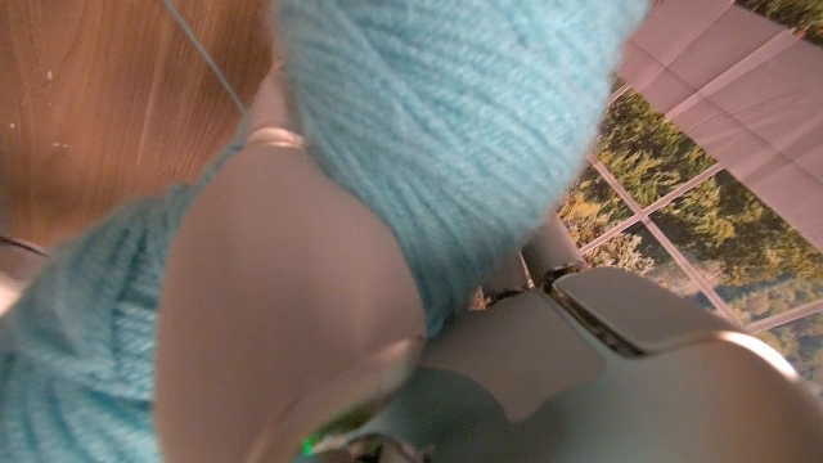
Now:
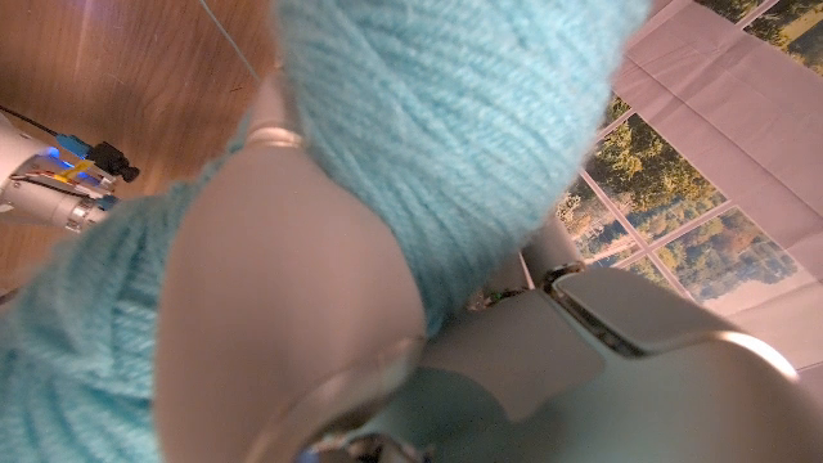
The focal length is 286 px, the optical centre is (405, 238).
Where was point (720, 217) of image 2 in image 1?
out of view
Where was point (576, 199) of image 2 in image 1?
[649, 262]
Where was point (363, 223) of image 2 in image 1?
moved
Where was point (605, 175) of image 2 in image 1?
[685, 238]
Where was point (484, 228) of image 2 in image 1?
moved
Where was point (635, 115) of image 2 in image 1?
[724, 171]
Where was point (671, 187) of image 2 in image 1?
[776, 261]
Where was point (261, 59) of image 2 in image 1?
hidden
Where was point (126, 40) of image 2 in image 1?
[182, 134]
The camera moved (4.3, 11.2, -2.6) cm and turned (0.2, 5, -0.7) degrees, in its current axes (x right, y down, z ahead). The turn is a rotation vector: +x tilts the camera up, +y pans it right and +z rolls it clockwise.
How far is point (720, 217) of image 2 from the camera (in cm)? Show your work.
In image 1: out of view, so can't triangulate
Estimated depth ~ 42.1 cm
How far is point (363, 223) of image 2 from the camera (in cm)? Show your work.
In image 1: it moved, so can't triangulate
Estimated depth ~ 6.9 cm
